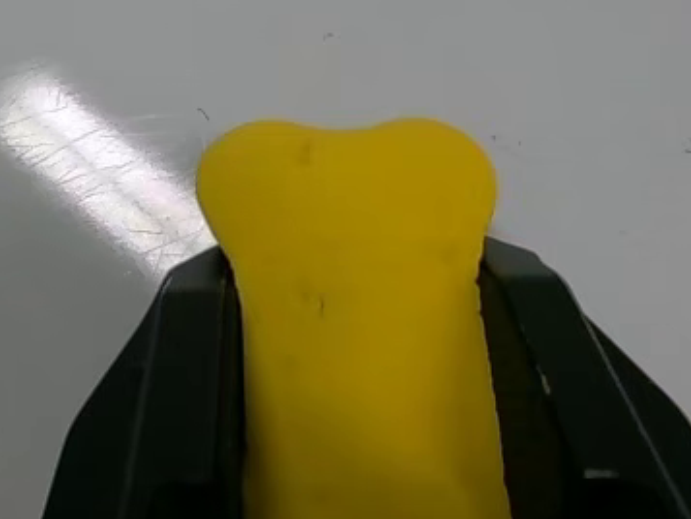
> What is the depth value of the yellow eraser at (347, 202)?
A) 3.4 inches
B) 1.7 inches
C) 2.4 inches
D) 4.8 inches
A
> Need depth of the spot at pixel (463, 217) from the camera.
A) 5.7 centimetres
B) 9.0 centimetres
B
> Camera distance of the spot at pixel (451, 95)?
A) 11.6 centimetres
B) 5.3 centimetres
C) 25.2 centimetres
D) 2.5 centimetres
A
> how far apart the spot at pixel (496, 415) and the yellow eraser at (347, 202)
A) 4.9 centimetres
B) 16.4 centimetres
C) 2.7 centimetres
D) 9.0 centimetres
C
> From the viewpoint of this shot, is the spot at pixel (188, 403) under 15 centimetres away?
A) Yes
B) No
A
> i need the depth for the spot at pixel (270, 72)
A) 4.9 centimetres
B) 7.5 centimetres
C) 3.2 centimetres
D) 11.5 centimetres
D
